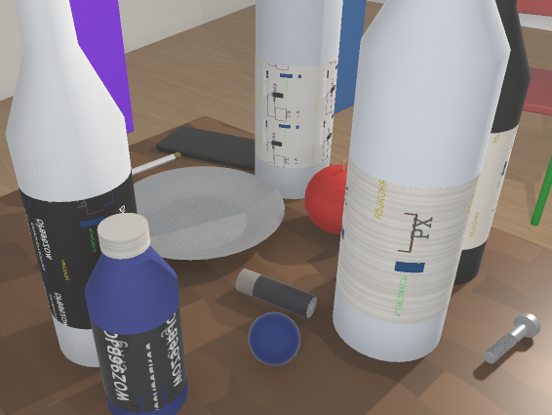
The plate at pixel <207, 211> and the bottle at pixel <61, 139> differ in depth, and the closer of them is the bottle.
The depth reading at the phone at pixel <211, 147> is 733 mm.
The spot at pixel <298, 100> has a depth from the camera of 579 mm.
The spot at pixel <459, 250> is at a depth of 404 mm.
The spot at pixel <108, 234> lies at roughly 319 mm from the camera.
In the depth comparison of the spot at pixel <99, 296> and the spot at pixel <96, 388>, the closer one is the spot at pixel <99, 296>.
